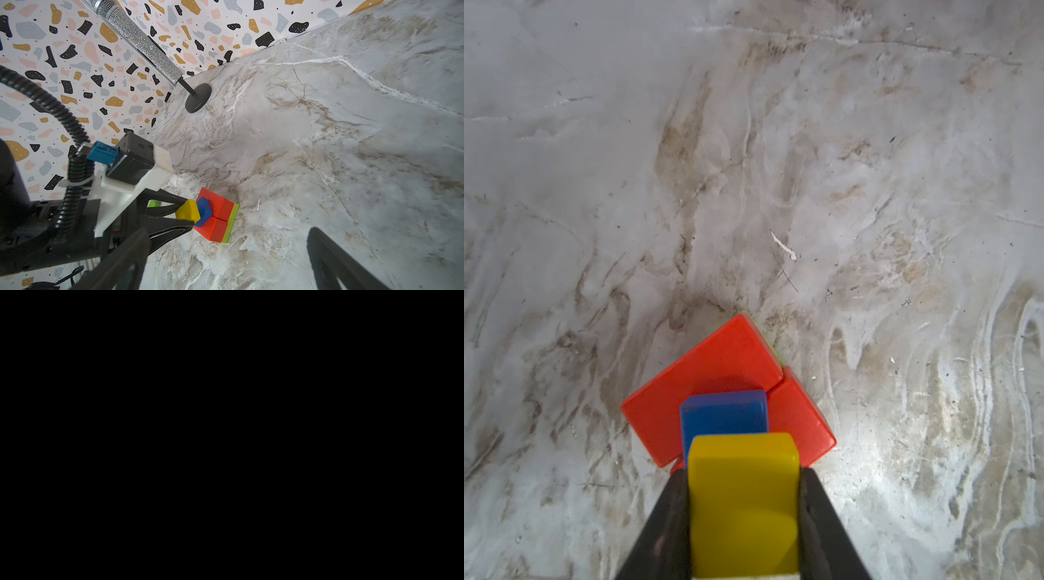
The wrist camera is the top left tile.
Measured at the fingertips, my distance to the red blocks located at [220, 208] is 16.3 centimetres.
The lateral move that lines the hand up with the blue block located at [204, 213] is 3.3 centimetres to the left.
Ignoring sideways offset, the held yellow block located at [188, 210] is ahead of the fingertips along the approach axis by 10.5 centimetres.
Measured against the claw, the held yellow block located at [188, 210] lies left.
The estimated depth of the blue block located at [204, 213] from the camera is 24.4 centimetres.
